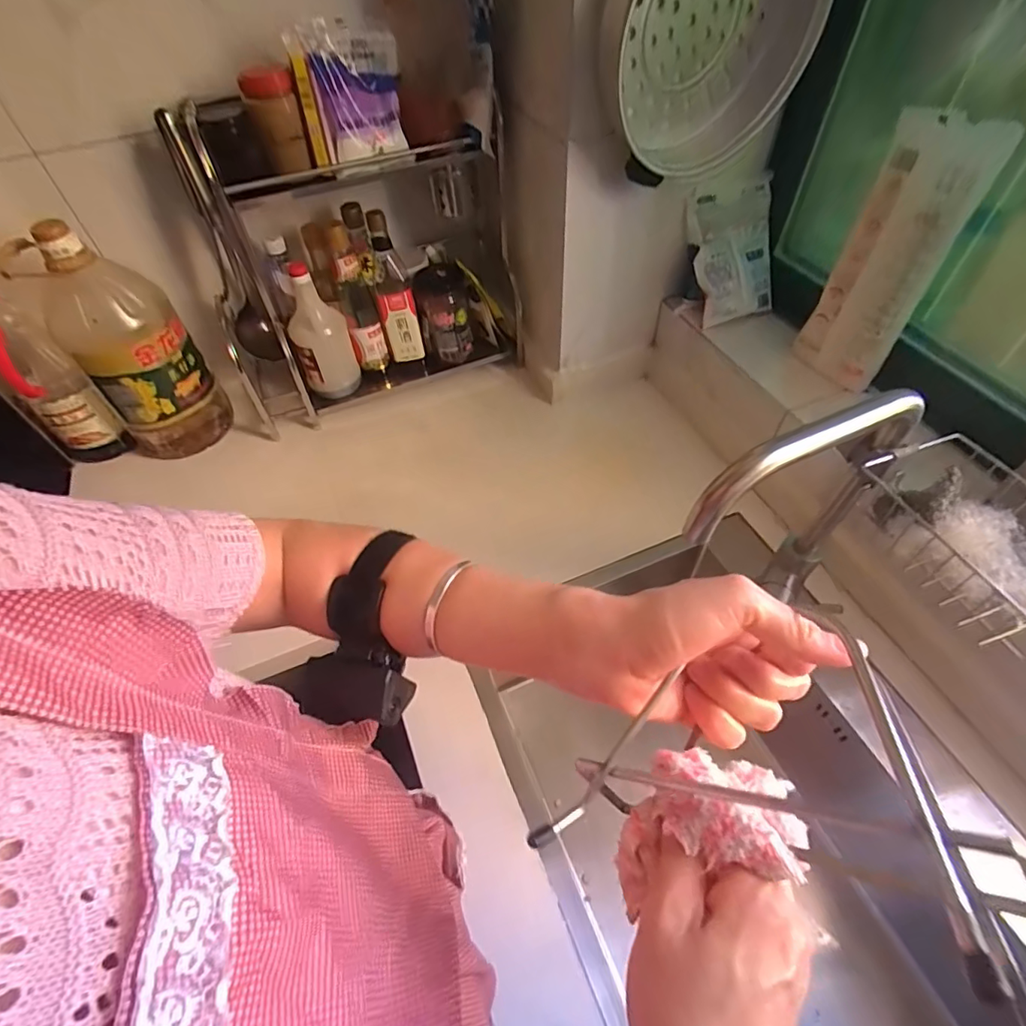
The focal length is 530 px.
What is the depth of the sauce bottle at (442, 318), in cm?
91.1
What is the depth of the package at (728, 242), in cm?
79.6
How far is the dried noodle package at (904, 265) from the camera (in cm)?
63.3
